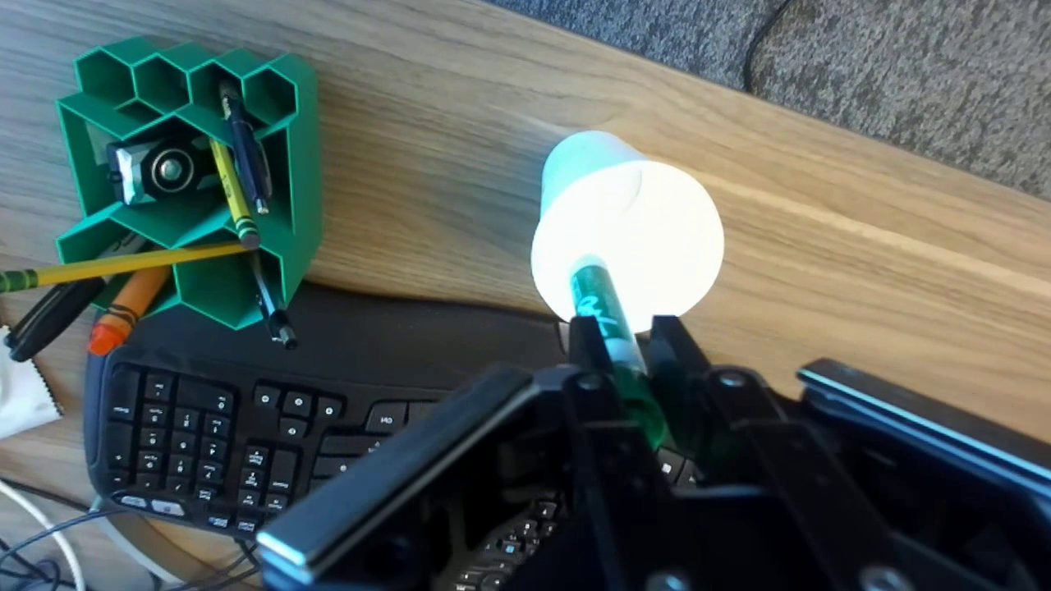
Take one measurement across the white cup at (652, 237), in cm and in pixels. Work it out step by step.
Physical size ≈ 8.6 cm
Edge pixels: (540, 218), (723, 250)
Apparent size = √((723 − 540)² + (250 − 218)²) = 186 px
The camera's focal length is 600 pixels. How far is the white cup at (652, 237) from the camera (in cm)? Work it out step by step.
Distance from the camera = focal length × physical size / apparent size = 600 × 8.6 / 186 = 27.7 cm
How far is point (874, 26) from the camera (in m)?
1.023
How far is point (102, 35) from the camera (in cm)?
31.5
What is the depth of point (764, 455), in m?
0.097
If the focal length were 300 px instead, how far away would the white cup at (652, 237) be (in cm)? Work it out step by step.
Distance from the camera = focal length × physical size / apparent size = 300 × 8.6 / 186 = 13.9 cm
